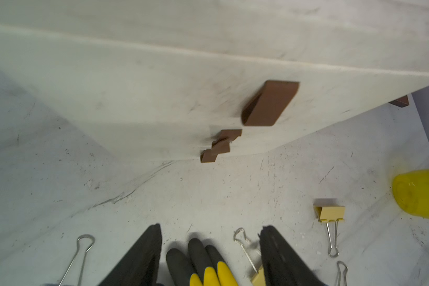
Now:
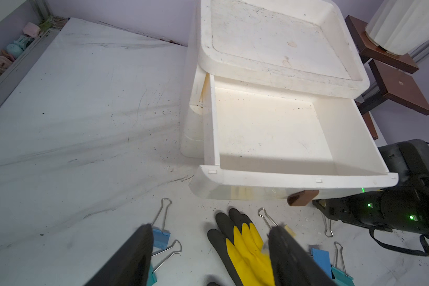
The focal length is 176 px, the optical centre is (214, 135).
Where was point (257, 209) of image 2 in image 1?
[232, 231]
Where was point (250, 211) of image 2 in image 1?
[222, 236]
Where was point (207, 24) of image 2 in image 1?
out of view
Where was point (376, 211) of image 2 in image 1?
moved
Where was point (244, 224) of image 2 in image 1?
[208, 269]
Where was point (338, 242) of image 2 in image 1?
[343, 261]
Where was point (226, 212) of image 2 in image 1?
[185, 247]
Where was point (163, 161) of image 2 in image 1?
[82, 172]
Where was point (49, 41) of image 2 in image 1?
out of view
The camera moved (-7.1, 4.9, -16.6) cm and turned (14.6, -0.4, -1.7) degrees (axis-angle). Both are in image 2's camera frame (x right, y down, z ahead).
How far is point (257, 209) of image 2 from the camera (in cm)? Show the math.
In image 1: (232, 231)
Lens distortion: small, but non-square pixels can throw off triangulation
Estimated depth ≈ 39.4 cm
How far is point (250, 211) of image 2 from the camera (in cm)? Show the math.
In image 1: (222, 236)
Lens distortion: small, but non-square pixels can throw off triangulation
Estimated depth ≈ 38.7 cm
